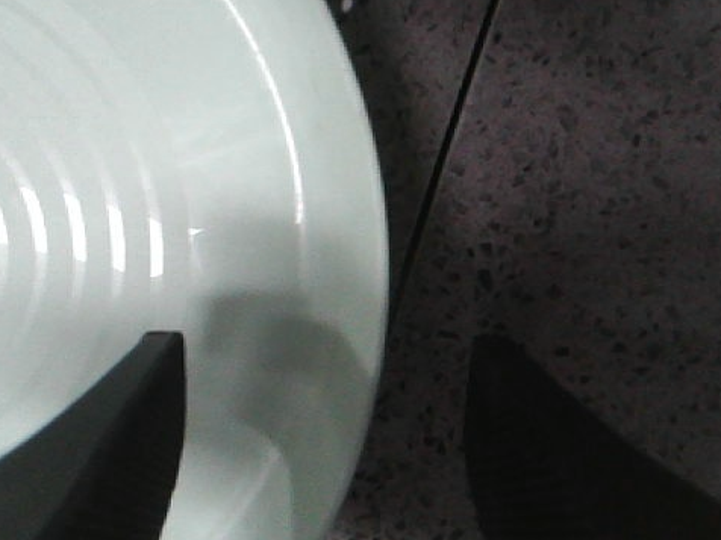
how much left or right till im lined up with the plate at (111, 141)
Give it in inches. left 1.5
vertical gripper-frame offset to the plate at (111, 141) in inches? up 1.3
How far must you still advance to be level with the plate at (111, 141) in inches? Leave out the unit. 1.1
